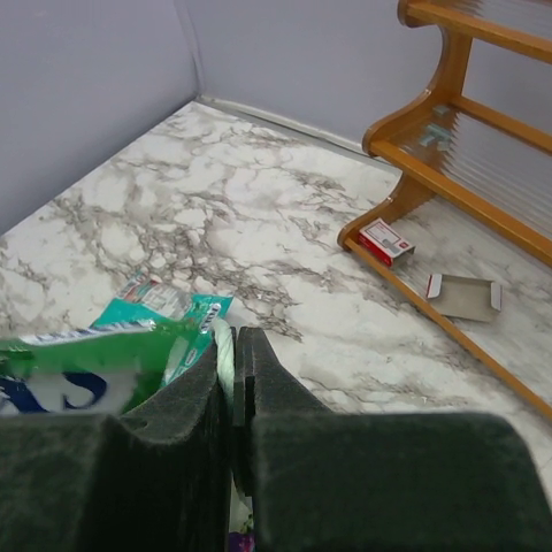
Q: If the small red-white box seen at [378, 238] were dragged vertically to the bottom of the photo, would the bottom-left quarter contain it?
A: No
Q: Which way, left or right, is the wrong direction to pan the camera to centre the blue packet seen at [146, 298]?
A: Right
